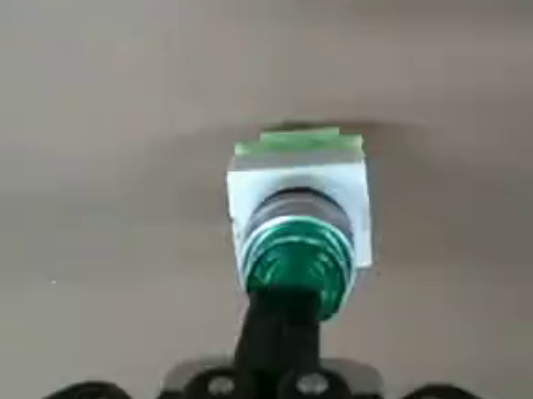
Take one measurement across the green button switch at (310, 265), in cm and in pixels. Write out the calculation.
Actual size ~ 2.7 cm
Opposite edges: (247, 240), (353, 282)
Apparent size = sqrt((353 - 247)**2 + (282 - 240)**2) = 114 px
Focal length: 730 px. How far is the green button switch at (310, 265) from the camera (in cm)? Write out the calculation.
Distance = focal length * actual size / apparent size = 730 * 2.7 / 114 = 17.3 cm
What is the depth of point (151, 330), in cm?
24.6
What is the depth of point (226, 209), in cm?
23.6
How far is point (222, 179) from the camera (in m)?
0.23
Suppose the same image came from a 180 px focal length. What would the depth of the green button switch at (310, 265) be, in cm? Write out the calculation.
Distance = focal length * actual size / apparent size = 180 * 2.7 / 114 = 4.3 cm
